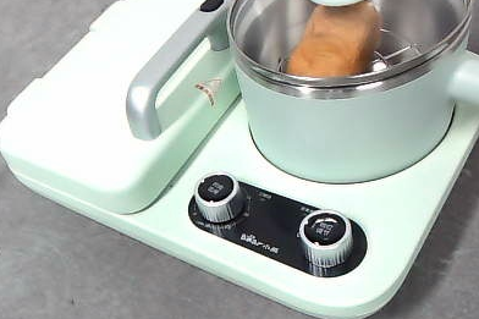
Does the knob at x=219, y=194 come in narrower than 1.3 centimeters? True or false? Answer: False.
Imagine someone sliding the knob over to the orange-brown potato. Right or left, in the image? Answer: right
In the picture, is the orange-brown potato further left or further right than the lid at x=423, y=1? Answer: left
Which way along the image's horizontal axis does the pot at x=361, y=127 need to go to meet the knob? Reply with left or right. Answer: left
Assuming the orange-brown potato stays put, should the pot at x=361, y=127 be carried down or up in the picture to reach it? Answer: up
